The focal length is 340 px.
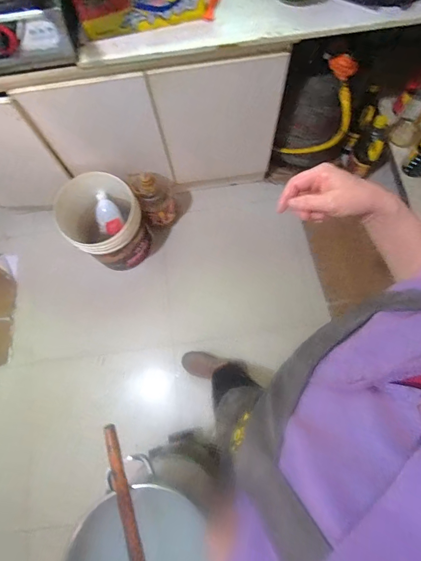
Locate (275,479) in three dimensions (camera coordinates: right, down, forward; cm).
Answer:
(4.6, 14.2, 24.3)

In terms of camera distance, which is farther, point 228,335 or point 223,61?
point 228,335

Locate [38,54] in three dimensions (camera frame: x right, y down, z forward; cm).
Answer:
(-43.5, -57.1, 83.3)

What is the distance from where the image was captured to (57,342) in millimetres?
1426

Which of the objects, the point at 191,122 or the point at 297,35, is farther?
the point at 191,122

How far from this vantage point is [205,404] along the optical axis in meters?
1.339

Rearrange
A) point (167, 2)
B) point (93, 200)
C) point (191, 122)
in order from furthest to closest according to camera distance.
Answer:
point (93, 200)
point (191, 122)
point (167, 2)

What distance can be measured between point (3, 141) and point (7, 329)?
2.609 ft

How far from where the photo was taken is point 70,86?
0.933m

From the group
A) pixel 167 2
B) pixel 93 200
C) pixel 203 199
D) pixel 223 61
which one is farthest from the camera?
pixel 203 199

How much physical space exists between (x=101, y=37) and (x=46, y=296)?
40.39 inches

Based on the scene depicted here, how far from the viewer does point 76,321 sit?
143.3 cm

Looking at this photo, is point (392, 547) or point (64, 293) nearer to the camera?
point (392, 547)

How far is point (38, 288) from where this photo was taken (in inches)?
58.11

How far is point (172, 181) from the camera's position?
4.645 feet

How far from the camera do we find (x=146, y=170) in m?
1.367

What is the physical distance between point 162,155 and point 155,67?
41.6 cm

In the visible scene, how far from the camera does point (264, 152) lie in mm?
1371

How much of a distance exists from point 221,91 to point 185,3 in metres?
0.266

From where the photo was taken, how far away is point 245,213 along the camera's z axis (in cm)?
154.3

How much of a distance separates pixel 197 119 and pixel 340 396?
44.75 inches

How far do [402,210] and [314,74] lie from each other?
0.835 m

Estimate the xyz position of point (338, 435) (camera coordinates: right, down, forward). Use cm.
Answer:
(8.1, 9.8, 21.6)
